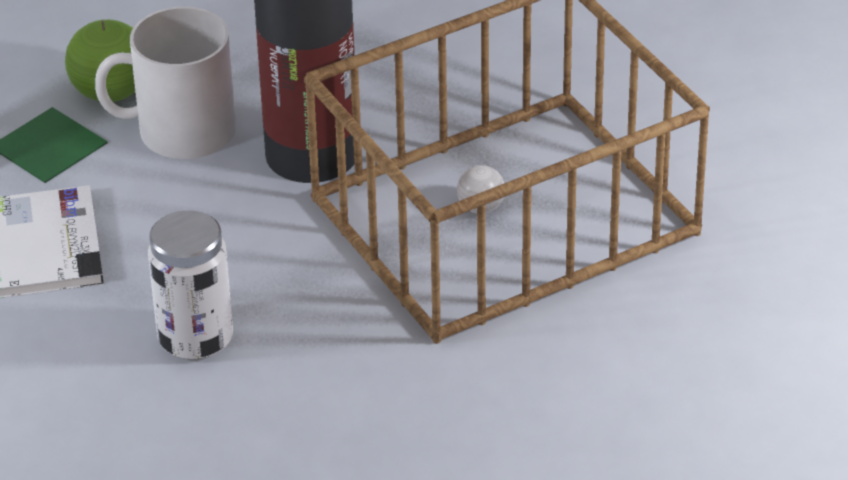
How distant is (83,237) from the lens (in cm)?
245.0

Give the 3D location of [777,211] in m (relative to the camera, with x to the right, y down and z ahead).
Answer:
(0.323, -0.026, 2.480)

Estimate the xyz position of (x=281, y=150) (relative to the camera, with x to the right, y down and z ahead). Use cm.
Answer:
(-13.2, -8.3, 250.6)

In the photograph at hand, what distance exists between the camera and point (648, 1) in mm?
2724

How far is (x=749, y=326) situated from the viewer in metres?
2.366

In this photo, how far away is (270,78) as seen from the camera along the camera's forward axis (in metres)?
2.457

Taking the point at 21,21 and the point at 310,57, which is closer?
the point at 310,57

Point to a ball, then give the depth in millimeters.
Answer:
[478,183], 2455 millimeters

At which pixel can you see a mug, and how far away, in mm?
(178, 82), 2490 mm

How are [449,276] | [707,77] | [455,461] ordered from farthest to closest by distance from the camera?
[707,77] > [449,276] > [455,461]

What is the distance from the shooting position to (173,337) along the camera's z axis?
232.7 centimetres

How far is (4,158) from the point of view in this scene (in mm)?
2556

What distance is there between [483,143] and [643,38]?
0.743ft

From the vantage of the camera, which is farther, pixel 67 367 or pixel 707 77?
pixel 707 77

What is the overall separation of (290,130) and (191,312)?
0.254 m

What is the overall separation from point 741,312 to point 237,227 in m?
0.465

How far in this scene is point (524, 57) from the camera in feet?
8.313

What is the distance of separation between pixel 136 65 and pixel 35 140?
13.9cm

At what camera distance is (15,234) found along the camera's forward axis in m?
2.455
